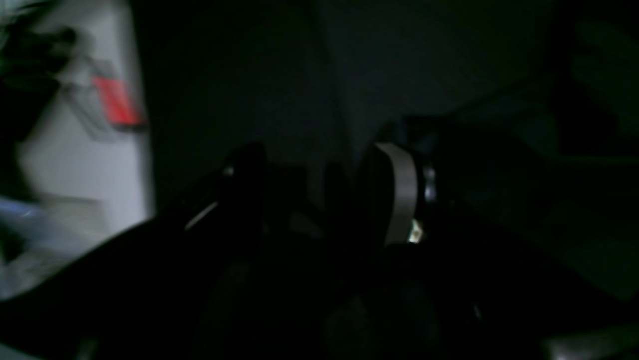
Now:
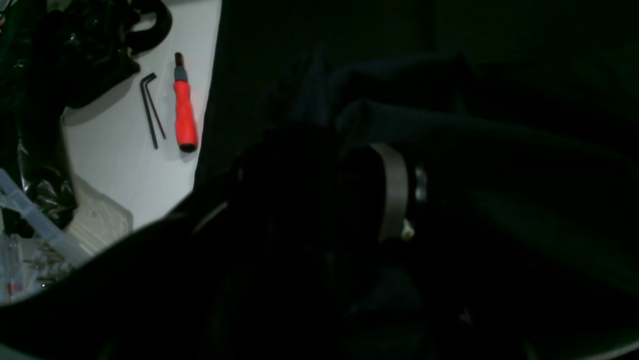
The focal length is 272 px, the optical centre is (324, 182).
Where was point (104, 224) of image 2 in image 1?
[78, 218]
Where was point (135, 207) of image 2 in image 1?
[98, 193]
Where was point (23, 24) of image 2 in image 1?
out of view
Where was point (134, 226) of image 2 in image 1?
[103, 207]
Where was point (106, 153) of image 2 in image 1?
[57, 164]
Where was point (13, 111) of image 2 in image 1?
out of view
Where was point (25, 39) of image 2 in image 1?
out of view
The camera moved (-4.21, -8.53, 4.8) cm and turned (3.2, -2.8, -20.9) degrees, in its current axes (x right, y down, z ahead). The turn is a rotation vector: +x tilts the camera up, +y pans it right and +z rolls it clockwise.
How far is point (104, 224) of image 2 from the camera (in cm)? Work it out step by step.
Same point in image 1: (78, 218)
Lens distortion: small
Corrected for the turn = (78, 218) rotated by (-3.2, 2.8, 20.9) degrees = (102, 147)
Disparity in y = 147 - 224 = -77 px
Pixels from centre = 147 - 182 = -35 px
Depth = (focal length * move down - pixels from centre * move ahead) / disparity = (272 * (-8.53) - (-35) * 4.8) / (-77) = (-2320.16 - (-168)) / (-77) = -2152.16 / (-77) = 28.0 cm
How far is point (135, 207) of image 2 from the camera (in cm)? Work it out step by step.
Same point in image 1: (98, 193)
Lens distortion: small
Corrected for the turn = (98, 193) rotated by (-3.2, 2.8, 20.9) degrees = (128, 131)
Disparity in y = 131 - 207 = -76 px
Pixels from centre = 131 - 182 = -51 px
Depth = (focal length * move down - pixels from centre * move ahead) / disparity = (272 * (-8.53) - (-51) * 4.8) / (-76) = (-2320.16 - (-244.8)) / (-76) = -2075.36 / (-76) = 27.3 cm
